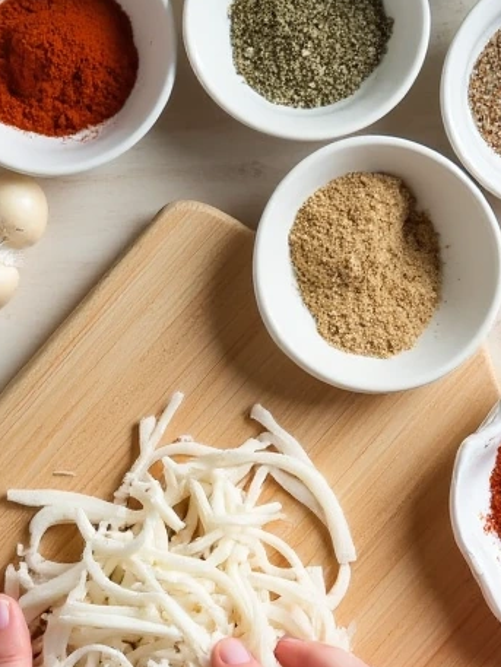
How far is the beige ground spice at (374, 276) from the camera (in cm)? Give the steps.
Edge pixels: (368, 172), (368, 358)
Real size ≈ 6.5 cm
Apparent size = 358 − 172 = 186 px
Focal length ≈ 2260 px
Depth = focal length × real size / apparent size = 2260 × 6.5 / 186 = 79.0 cm
